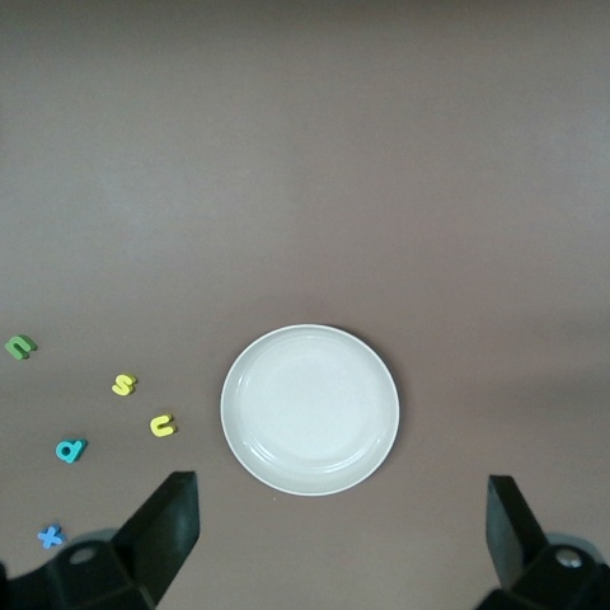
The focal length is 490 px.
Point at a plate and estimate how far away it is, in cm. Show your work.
Pixel: (309, 397)
Edges: (221, 409), (398, 409)
Span in the image = 398 - 221 = 177 px
Actual span ~ 19.7 cm
Depth = focal length * actual span / span in the image = 490 * 19.7 / 177 = 54.5 cm
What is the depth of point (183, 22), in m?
0.51
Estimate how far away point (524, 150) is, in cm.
51.9
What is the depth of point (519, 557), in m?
0.12
